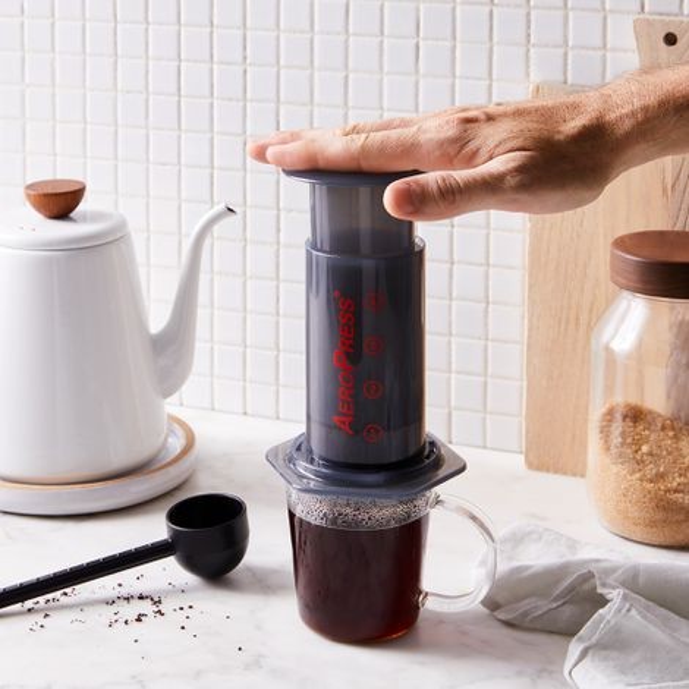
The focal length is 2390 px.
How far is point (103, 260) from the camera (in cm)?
143.8
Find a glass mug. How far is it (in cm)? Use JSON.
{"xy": [371, 563], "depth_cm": 127.5}
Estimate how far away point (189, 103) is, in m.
1.57
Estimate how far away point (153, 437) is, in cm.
149.5
